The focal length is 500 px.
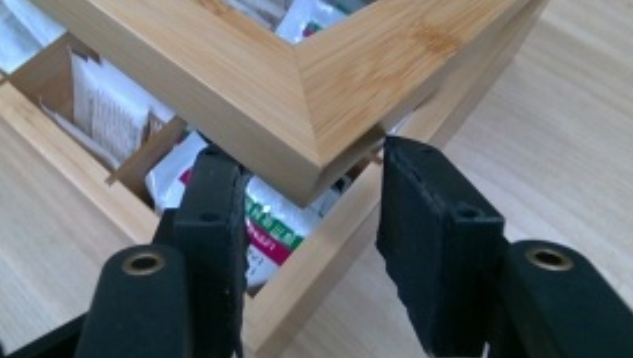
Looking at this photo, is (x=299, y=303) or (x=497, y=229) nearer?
(x=497, y=229)

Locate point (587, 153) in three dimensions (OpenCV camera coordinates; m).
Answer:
(0.144, -0.014, 0.282)

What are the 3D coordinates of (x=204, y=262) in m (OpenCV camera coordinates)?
(-0.017, 0.012, 0.073)

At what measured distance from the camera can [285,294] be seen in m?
0.15

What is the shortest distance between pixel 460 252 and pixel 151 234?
122mm

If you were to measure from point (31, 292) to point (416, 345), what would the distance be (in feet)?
0.59

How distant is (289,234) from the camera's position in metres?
0.19

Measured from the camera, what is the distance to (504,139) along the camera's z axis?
28.2 centimetres

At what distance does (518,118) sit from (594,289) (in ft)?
0.79

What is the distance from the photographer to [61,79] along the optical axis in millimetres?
212

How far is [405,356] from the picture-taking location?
0.23 metres

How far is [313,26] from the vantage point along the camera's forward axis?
0.693ft

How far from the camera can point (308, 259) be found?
0.516ft

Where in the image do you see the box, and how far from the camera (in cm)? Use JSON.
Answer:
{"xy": [70, 167], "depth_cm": 17.8}

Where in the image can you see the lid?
(269, 65)

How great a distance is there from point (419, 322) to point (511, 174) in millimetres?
209

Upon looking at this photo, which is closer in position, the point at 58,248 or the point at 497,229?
the point at 497,229

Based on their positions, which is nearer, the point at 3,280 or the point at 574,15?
the point at 3,280

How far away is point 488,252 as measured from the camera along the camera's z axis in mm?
75
